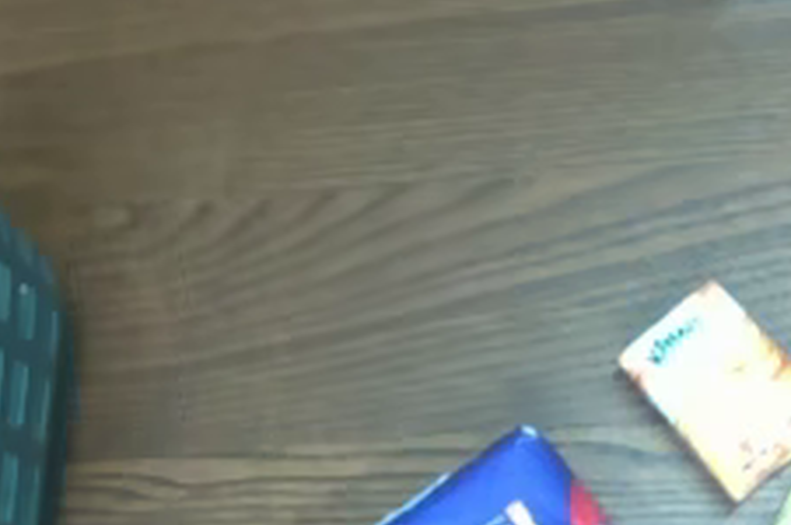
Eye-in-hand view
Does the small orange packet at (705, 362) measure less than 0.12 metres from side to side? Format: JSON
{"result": true}

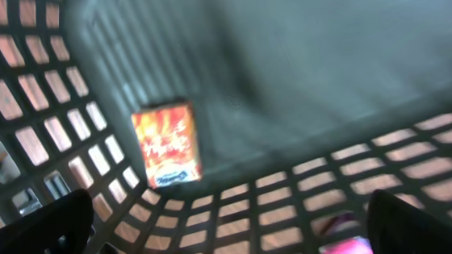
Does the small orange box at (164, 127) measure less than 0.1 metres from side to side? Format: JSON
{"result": true}

